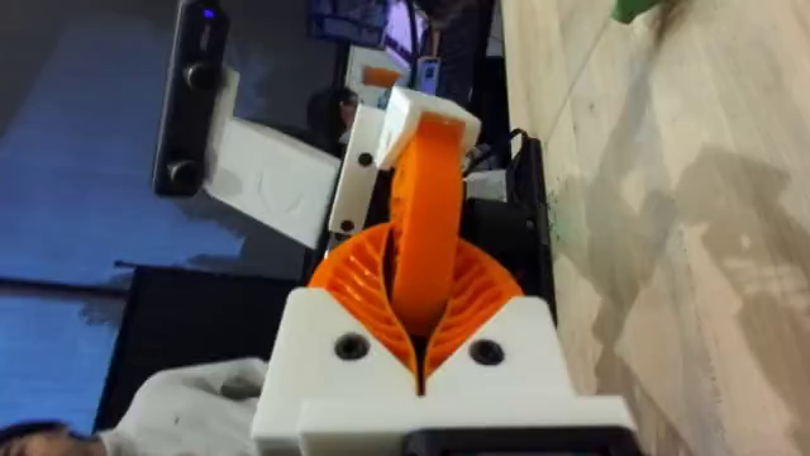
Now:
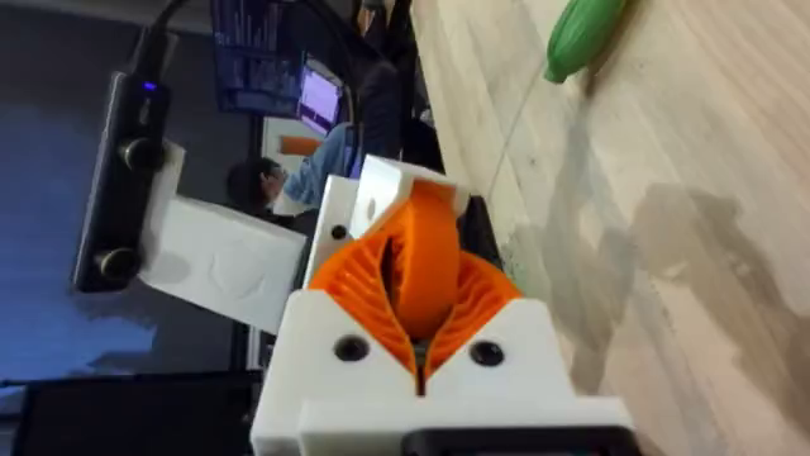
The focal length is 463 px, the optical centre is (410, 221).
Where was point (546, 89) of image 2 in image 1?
[617, 30]
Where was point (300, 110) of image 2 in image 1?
[384, 41]
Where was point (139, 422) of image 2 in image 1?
[222, 316]
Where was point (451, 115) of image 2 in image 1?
[522, 54]
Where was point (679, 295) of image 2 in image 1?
[706, 256]
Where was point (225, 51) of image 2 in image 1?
out of view
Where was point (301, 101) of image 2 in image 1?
[386, 32]
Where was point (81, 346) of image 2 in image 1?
[179, 245]
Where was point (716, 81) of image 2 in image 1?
[790, 28]
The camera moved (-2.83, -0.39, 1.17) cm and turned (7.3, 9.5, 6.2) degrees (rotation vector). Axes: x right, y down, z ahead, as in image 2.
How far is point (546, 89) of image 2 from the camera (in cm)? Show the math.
Same point in image 1: (617, 30)
Lens distortion: small
With the camera's turn undone = (617, 30) rotated by (-7.3, -9.5, -6.2) degrees = (508, 89)
Parallax in x = 508 − 546 = -38 px
Pixels from centre = 508 − 410 = 98 px
Depth = (focal length × move right − pixels from centre × move ahead) / parallax = (463 × (-2.83) − 98 × 1.17) / (-38) = (-1310.29 − 114.66) / (-38) = -1424.95 / (-38) = 37.5 cm
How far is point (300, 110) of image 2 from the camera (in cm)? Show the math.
Same point in image 1: (384, 41)
Lens distortion: small
With the camera's turn undone = (384, 41) rotated by (-7.3, -9.5, -6.2) degrees = (292, 110)
Parallax in x = 292 − 300 = -8 px, too small to triangulate
Depth ≈ 174.8 cm
